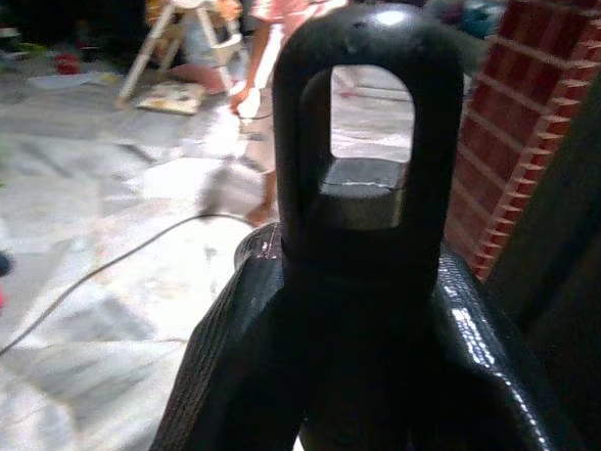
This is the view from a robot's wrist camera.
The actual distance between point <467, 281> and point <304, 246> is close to 3 cm.
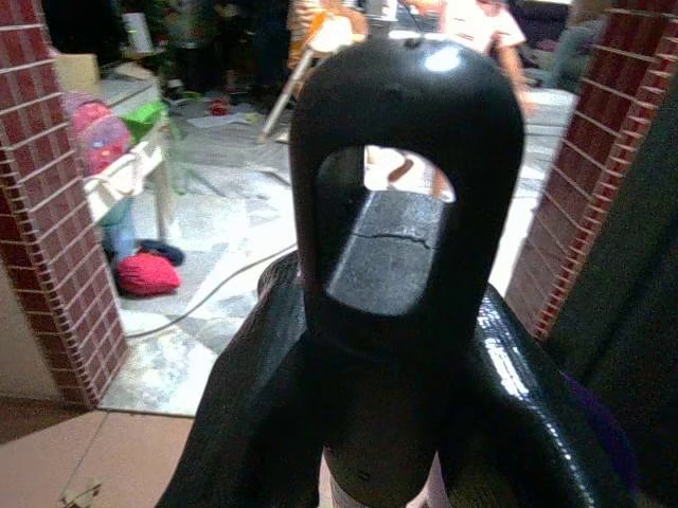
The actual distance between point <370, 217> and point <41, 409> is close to 112 cm.
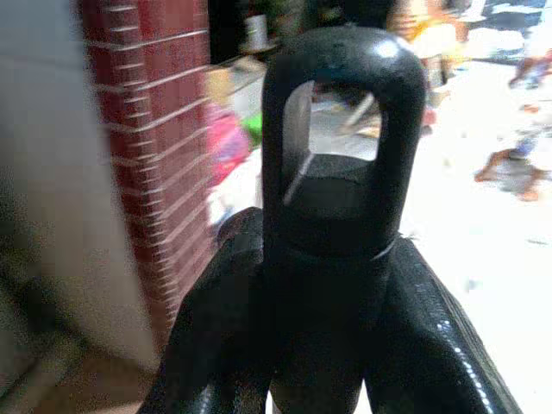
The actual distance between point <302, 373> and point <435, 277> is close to 3 cm.
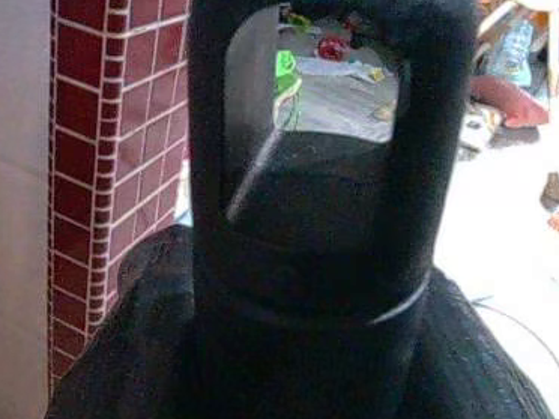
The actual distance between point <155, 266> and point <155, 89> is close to 53 cm.
